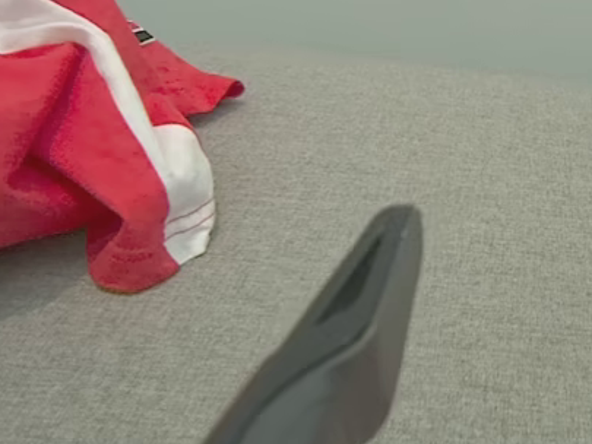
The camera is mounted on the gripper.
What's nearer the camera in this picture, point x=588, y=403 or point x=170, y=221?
point x=588, y=403
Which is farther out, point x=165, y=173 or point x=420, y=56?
point x=420, y=56
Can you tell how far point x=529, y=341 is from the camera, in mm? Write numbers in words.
two hundred thirty-seven millimetres
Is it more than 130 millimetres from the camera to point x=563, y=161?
yes
